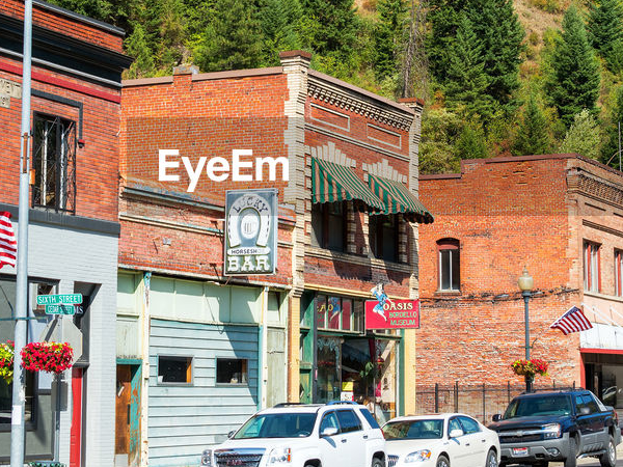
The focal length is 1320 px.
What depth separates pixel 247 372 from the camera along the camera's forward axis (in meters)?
32.7

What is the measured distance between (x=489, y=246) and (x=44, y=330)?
24.5 metres

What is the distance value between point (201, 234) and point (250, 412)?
4.87 metres

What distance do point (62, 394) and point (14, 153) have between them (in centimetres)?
492

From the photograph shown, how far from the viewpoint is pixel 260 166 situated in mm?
35097

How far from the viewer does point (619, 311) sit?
168ft

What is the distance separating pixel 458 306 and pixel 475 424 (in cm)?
1907

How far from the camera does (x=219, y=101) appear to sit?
36017 millimetres

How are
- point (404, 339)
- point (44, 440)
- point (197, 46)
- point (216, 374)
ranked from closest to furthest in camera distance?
point (44, 440)
point (216, 374)
point (404, 339)
point (197, 46)

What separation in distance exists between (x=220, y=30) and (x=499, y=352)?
3234 cm

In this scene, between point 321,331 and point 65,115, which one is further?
point 321,331

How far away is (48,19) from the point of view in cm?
2673

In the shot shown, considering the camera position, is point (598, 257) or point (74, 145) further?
point (598, 257)

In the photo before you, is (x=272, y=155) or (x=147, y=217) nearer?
(x=147, y=217)

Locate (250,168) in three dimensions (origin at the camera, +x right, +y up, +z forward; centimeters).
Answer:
(-162, 173, 3526)

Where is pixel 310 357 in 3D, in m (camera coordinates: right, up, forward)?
(-0.01, -3.24, 34.84)

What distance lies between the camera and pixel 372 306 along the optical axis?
122ft

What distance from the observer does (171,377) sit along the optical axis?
29991 mm

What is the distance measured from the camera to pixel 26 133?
70.4 feet

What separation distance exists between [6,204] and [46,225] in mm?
1256

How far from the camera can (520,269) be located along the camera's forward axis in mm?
47673

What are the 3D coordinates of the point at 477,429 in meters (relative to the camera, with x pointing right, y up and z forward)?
(3.63, -4.28, 29.12)

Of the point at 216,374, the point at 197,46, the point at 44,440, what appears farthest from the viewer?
the point at 197,46
